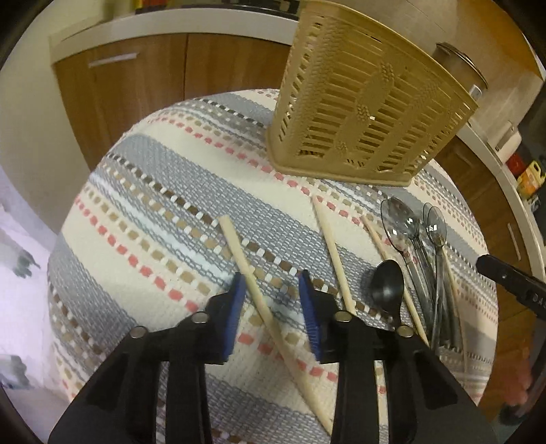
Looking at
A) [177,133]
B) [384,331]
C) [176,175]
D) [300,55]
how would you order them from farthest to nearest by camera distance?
[177,133]
[176,175]
[300,55]
[384,331]

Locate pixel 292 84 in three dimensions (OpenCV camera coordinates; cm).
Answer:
(1.5, -10.4, 12.9)

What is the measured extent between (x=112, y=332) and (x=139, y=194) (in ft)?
0.347

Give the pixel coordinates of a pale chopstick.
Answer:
(249, 273)

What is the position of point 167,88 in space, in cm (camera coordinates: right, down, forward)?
(-22.3, -29.0, 33.5)

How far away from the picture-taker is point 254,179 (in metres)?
0.172

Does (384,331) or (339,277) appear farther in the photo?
(339,277)

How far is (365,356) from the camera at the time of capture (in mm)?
55

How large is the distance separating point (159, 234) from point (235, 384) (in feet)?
0.362

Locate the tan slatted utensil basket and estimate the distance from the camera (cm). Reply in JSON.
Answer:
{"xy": [369, 113], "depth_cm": 12.6}

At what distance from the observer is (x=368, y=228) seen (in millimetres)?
174

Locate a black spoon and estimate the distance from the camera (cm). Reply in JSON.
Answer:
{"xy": [387, 285], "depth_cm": 13.4}

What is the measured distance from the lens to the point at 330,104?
0.406 ft

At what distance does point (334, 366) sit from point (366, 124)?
17.6 cm

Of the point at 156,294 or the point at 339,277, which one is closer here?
the point at 156,294

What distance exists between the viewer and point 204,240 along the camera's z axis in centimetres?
13.8

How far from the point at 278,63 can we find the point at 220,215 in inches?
12.95

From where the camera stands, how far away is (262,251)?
0.143m

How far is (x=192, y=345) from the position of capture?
0.200 feet

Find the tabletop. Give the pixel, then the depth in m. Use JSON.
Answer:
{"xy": [143, 191], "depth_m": 0.143}

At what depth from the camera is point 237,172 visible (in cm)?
17.2
